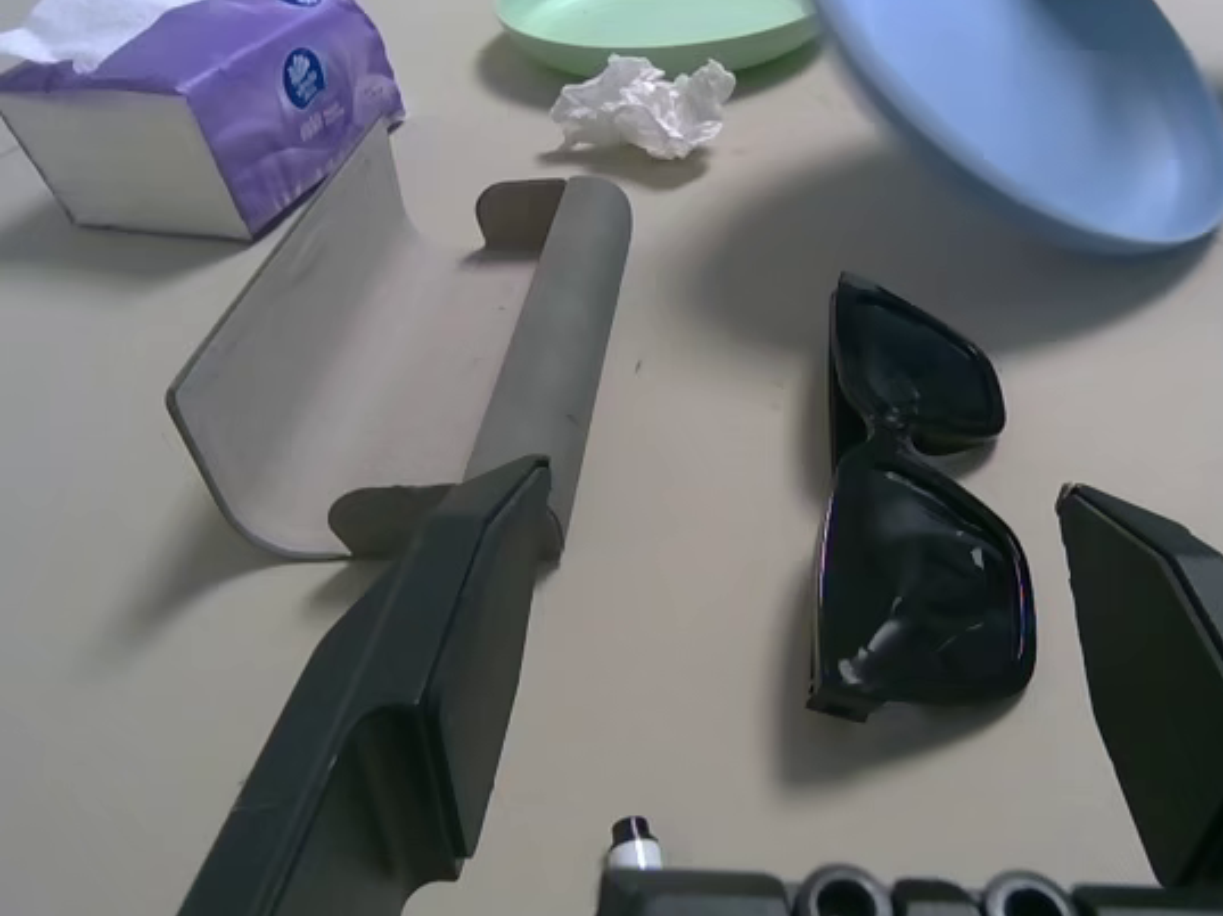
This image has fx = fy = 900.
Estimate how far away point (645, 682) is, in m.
0.21
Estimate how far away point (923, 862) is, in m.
0.17
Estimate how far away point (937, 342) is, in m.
0.27
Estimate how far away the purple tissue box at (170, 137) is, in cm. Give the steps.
Real size ~ 14.9 cm
Edge pixels: (49, 184), (385, 56)
Size in the image = sqrt((385 - 49)**2 + (184 - 56)**2) = 360 px
Distance from the camera = focal length * real size / size in the image = 900 * 14.9 / 360 = 37.2 cm
